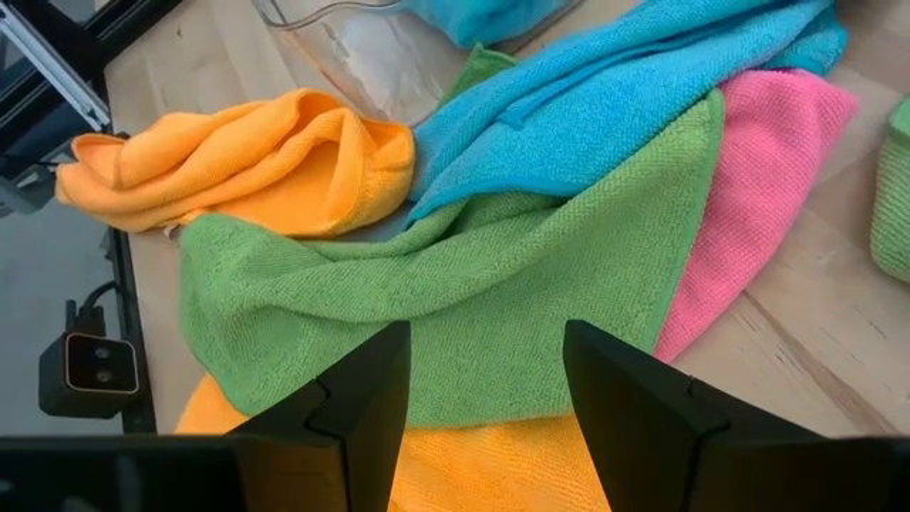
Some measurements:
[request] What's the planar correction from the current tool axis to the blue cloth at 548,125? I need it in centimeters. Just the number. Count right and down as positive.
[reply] 3.5, -3.8
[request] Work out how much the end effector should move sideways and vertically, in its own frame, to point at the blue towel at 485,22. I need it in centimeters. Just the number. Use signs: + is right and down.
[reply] 1.3, -9.5
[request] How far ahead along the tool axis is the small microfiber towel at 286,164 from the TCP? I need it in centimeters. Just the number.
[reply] 22.3
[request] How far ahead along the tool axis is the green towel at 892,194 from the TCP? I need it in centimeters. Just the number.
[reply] 8.4
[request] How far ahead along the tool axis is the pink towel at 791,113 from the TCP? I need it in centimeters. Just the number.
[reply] 10.4
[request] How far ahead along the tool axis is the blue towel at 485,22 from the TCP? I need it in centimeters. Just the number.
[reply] 24.4
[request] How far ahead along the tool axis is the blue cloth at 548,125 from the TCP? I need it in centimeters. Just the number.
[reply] 12.4
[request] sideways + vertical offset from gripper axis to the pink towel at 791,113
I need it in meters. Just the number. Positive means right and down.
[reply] 0.132, -0.046
